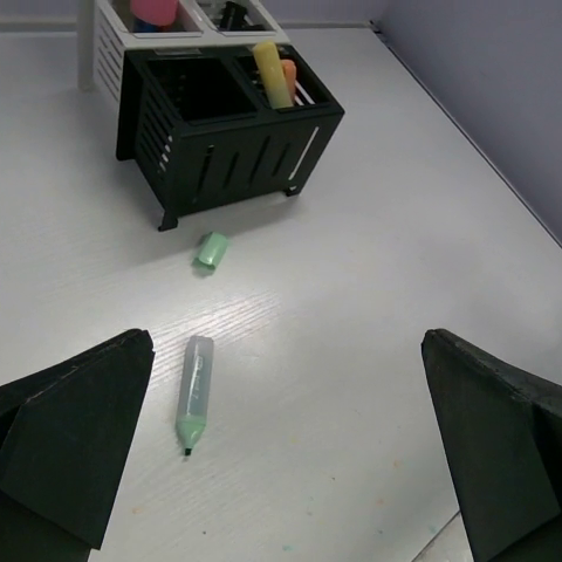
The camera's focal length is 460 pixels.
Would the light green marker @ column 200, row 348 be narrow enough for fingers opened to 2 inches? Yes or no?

yes

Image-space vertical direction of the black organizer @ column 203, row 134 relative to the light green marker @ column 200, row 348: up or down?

up

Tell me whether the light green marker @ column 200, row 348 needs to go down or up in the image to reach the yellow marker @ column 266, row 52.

up

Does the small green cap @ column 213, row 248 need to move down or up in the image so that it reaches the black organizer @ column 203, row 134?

up

